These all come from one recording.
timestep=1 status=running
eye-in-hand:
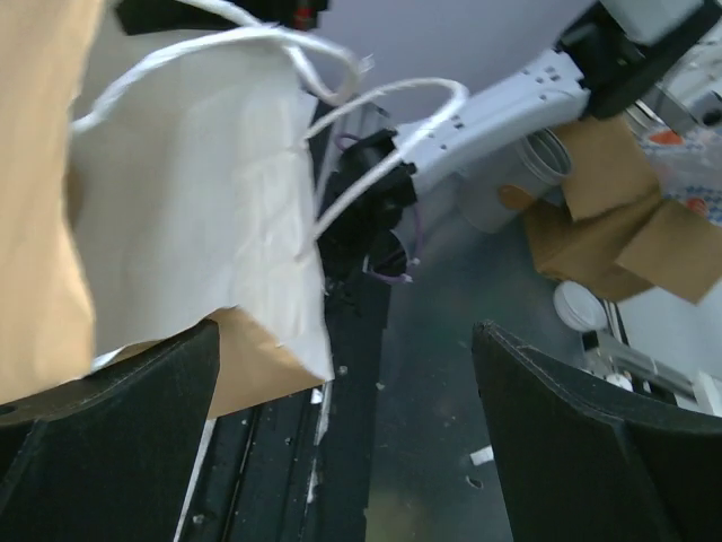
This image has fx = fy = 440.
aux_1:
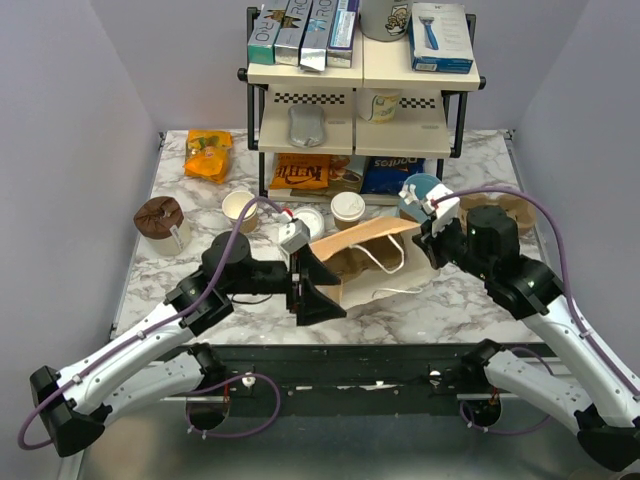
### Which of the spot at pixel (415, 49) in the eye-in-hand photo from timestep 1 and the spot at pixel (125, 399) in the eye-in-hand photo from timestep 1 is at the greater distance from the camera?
spot at pixel (415, 49) in the eye-in-hand photo from timestep 1

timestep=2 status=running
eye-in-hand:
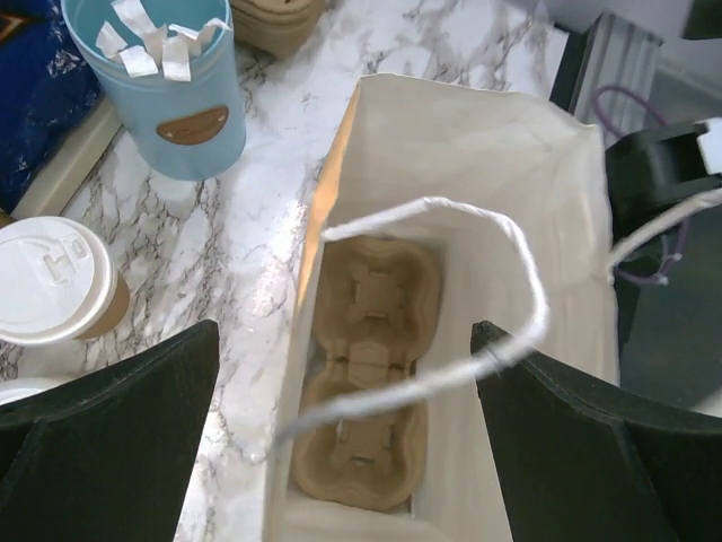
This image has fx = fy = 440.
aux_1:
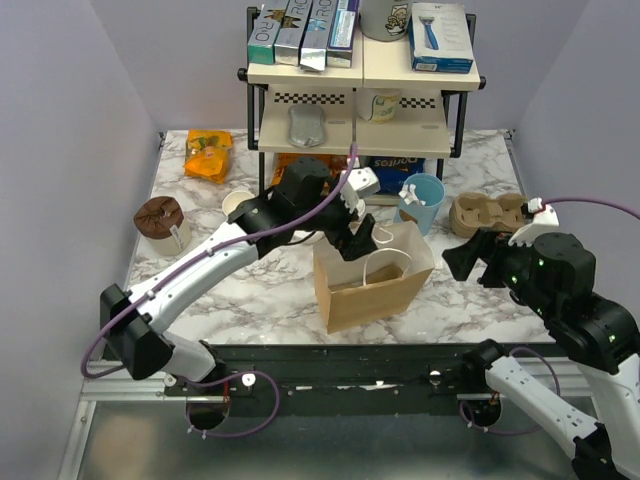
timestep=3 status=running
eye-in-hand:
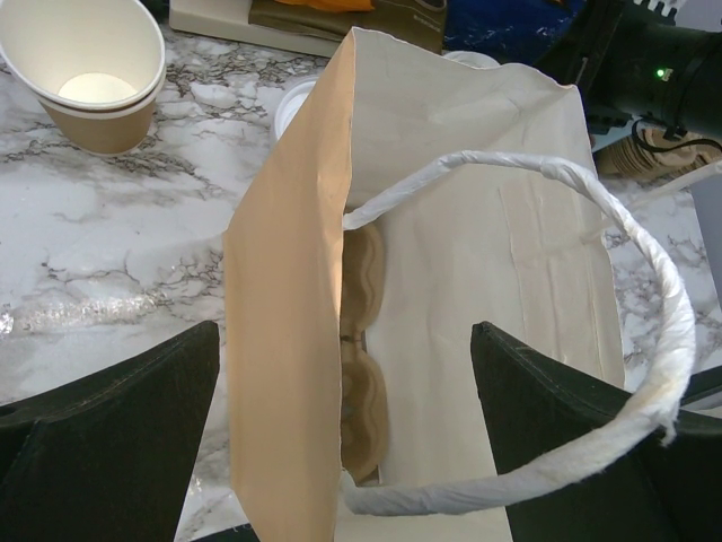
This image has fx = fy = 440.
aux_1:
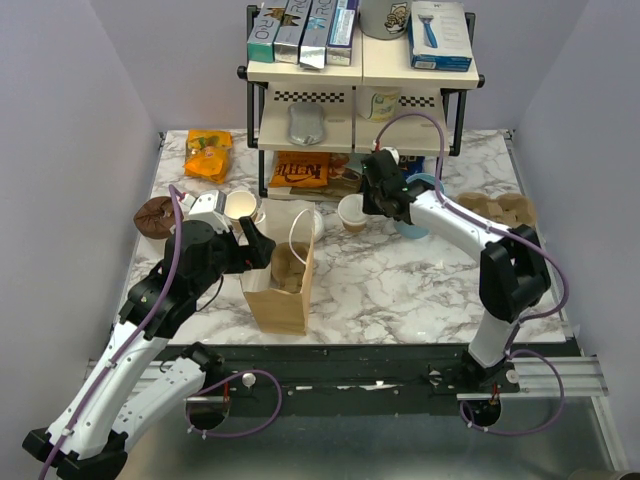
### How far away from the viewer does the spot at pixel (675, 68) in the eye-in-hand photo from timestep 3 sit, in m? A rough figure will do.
0.27

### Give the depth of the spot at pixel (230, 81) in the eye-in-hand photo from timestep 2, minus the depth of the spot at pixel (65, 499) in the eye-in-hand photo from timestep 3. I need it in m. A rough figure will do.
0.27

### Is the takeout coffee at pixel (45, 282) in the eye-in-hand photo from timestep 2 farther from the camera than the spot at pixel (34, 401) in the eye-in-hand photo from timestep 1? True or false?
True.

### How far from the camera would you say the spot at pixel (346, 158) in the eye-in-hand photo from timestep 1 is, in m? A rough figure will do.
0.47

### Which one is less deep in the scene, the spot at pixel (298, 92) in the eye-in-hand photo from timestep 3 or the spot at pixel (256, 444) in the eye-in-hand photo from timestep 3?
spot at pixel (256, 444) in the eye-in-hand photo from timestep 3

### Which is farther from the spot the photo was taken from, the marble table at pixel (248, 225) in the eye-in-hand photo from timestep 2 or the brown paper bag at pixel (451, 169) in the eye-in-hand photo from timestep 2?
marble table

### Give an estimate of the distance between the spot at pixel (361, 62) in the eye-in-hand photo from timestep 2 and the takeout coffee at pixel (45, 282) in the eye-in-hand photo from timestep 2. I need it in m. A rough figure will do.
0.38

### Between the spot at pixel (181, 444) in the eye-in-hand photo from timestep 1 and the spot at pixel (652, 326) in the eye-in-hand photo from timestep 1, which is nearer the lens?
spot at pixel (181, 444) in the eye-in-hand photo from timestep 1

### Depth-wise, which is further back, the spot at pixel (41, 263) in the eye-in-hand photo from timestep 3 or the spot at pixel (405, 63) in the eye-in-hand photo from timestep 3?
spot at pixel (41, 263) in the eye-in-hand photo from timestep 3

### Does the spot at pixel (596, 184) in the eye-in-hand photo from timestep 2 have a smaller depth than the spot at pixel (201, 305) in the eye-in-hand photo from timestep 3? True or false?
True.

